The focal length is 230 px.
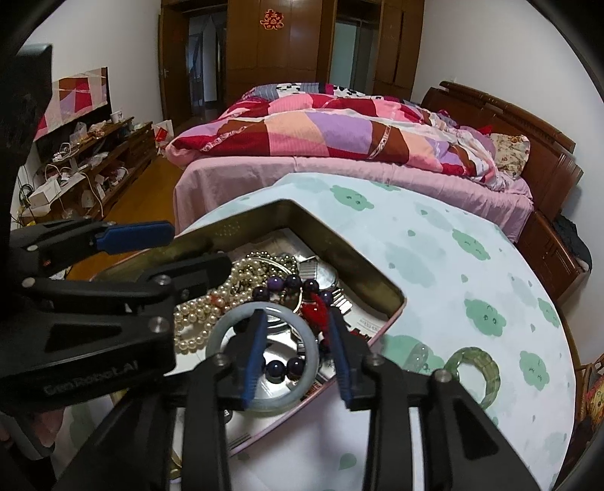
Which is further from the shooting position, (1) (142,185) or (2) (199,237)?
(1) (142,185)

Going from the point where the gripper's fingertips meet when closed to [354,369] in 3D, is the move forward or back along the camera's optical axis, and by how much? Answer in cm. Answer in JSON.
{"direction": "back", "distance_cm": 5.8}

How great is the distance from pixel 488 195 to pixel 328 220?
3.627 ft

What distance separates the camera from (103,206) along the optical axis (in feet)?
3.844

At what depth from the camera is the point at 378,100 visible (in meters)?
0.972

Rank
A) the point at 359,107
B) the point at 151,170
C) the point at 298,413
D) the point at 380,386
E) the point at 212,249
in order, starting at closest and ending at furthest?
the point at 380,386 → the point at 298,413 → the point at 212,249 → the point at 359,107 → the point at 151,170

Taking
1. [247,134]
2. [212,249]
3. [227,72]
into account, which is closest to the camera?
[212,249]

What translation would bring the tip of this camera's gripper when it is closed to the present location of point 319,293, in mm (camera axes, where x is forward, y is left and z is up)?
(47, -18, 9)

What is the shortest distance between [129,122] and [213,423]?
2.119m

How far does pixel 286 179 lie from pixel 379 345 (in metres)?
0.281

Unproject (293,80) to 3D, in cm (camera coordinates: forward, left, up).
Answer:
(237.5, 1.2, 231.1)

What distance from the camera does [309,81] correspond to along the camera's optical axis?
2398 millimetres

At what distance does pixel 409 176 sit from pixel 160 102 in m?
3.171

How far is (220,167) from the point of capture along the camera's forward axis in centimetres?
70.8

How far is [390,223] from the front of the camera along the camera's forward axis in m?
0.276

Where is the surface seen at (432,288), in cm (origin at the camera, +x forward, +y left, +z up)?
(21.2, -14.5, -3.2)

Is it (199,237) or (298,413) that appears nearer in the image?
(298,413)

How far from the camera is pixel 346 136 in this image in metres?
0.743

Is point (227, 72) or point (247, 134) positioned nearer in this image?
point (247, 134)

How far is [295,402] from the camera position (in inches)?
4.91

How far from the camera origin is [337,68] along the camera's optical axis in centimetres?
271.5

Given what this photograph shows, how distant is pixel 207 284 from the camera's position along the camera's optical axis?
0.101m

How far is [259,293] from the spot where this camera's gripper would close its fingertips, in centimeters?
4.7

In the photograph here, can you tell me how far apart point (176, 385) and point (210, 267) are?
0.209ft

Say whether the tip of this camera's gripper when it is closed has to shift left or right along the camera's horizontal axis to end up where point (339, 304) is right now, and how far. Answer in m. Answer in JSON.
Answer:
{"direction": "right", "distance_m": 0.037}

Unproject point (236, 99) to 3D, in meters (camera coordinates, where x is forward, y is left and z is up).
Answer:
(2.497, 0.784, 2.114)

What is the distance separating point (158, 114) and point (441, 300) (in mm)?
3411
